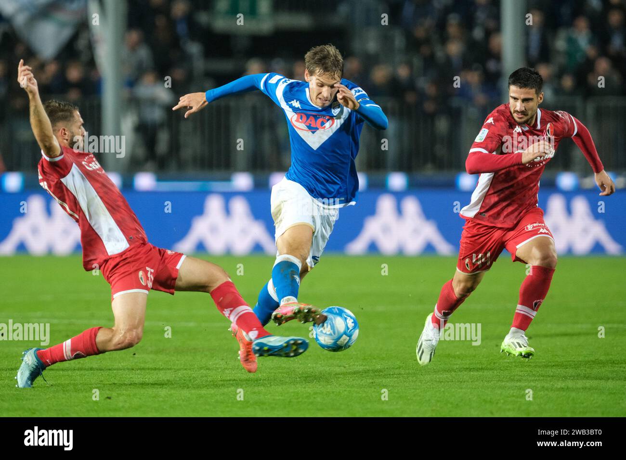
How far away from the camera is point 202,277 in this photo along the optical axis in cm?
699

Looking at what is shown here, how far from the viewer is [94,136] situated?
17.8 m

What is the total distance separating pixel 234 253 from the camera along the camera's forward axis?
54.3 ft

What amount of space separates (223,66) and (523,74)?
14920 millimetres

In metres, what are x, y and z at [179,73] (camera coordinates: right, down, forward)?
(-2.49, -2.92, 19.34)

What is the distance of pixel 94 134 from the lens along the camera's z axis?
17.8 meters

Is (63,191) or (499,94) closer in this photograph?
(63,191)

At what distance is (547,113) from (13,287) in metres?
7.77

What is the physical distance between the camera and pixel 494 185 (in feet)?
26.0

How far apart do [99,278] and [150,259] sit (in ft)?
25.7

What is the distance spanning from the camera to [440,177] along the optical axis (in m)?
17.3

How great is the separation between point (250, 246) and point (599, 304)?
21.8 feet

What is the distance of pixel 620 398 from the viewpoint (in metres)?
6.31

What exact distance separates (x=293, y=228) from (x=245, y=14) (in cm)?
1425

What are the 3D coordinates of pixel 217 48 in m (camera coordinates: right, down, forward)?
(-2.04, -3.86, 22.08)

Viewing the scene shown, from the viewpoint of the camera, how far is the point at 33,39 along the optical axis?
63.4 ft

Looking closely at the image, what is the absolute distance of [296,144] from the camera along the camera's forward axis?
7875 millimetres

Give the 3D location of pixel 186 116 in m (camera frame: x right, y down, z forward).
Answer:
(-0.94, -0.84, 7.66)

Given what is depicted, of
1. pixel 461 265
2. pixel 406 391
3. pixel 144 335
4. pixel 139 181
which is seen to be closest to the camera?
pixel 406 391

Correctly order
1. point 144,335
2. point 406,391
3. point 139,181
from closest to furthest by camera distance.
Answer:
point 406,391 → point 144,335 → point 139,181

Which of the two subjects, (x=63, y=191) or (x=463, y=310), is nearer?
(x=63, y=191)

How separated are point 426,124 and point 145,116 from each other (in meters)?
4.88

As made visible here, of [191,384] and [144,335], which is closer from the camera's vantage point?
[191,384]
